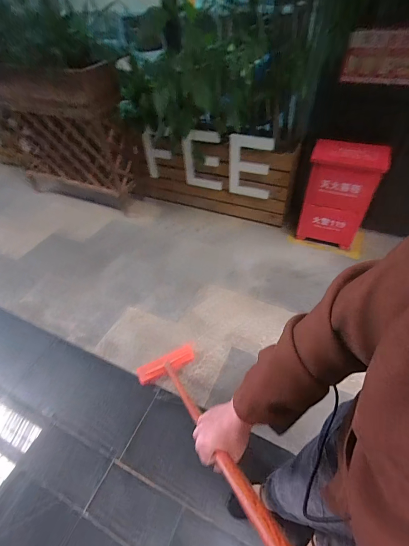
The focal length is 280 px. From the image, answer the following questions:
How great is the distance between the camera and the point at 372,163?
1.30m

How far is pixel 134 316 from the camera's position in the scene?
140.5cm

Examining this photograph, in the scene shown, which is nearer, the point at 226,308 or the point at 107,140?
the point at 226,308

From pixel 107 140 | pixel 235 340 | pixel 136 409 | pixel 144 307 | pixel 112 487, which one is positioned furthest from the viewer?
pixel 107 140

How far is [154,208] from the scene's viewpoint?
79.52 inches

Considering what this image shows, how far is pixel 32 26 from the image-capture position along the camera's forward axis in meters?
1.41

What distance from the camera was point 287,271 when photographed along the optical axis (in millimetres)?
1513

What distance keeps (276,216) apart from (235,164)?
40.6cm

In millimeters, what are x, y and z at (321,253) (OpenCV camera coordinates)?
(686, -116, 1640)

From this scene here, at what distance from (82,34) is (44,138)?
615 mm

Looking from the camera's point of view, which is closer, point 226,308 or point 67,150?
point 226,308

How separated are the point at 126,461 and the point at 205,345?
20.94 inches

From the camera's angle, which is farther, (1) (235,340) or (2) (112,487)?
(1) (235,340)

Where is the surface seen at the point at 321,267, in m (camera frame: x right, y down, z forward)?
(0.646, -0.031, 1.538)

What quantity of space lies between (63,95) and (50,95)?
0.07 meters

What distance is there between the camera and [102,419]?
3.644 ft

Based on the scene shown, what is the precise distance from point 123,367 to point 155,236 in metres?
0.88

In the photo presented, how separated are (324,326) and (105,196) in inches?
75.59

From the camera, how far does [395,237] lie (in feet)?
5.33

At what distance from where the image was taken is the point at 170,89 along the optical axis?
123.9cm

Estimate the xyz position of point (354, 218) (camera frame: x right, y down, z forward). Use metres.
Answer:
(0.797, -0.291, 1.479)

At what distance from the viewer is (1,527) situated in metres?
0.93

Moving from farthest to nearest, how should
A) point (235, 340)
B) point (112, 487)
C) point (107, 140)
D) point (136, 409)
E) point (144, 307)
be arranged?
point (107, 140) > point (144, 307) > point (235, 340) > point (136, 409) > point (112, 487)
